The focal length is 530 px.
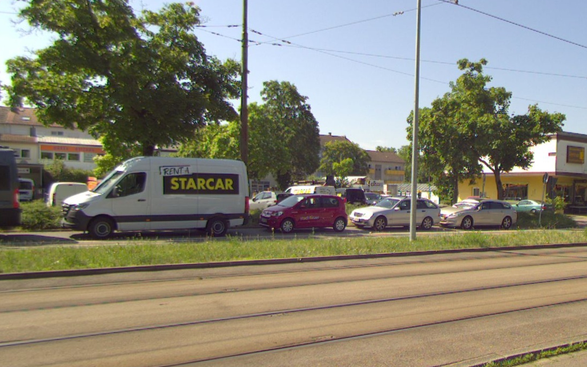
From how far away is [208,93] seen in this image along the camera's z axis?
72.0 ft

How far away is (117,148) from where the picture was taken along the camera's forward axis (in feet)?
145

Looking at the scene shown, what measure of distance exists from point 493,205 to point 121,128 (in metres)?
17.6

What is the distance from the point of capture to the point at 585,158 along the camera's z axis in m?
44.8

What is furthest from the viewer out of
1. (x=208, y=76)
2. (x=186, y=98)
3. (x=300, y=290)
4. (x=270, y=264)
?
(x=208, y=76)

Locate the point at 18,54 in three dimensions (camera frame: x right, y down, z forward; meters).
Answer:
(-9.63, -4.35, 20.36)

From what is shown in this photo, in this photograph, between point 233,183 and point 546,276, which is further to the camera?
point 233,183

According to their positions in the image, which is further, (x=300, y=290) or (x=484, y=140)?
(x=484, y=140)

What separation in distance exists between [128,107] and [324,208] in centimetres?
808

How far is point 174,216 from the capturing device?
1824 cm

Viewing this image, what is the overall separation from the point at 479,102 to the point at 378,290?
93.1ft

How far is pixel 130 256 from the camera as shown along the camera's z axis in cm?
1025

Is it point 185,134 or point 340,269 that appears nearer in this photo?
point 340,269

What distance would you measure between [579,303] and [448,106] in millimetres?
23585

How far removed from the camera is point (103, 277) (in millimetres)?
8966

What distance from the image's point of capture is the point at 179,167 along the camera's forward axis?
60.1 feet

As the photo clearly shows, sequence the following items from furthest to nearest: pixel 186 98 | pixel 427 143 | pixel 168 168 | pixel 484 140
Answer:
pixel 427 143 → pixel 484 140 → pixel 186 98 → pixel 168 168

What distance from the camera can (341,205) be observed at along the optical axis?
21805mm

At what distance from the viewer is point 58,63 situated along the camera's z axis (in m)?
18.7

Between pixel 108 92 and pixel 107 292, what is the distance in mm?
12187

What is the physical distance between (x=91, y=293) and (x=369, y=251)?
646 cm

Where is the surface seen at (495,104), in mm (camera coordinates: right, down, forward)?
(12283, -4673, 30888)

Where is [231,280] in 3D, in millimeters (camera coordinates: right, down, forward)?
(-973, 1498, 8599)
